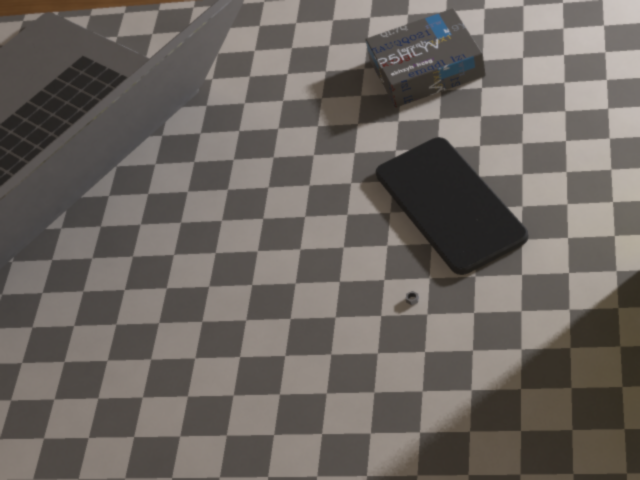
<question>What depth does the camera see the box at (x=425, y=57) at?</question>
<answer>1.27 meters</answer>
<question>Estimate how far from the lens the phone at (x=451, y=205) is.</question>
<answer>1.17 meters</answer>
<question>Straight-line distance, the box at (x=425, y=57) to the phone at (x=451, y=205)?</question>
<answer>0.17 meters</answer>
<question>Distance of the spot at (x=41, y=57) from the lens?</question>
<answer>1.39 meters</answer>
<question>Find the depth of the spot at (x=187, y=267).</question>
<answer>1.19 meters</answer>
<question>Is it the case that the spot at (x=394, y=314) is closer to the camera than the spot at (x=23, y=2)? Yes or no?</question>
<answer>Yes</answer>
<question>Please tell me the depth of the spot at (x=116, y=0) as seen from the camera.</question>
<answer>2.84 meters</answer>
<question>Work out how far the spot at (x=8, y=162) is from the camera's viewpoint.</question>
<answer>1.30 meters</answer>
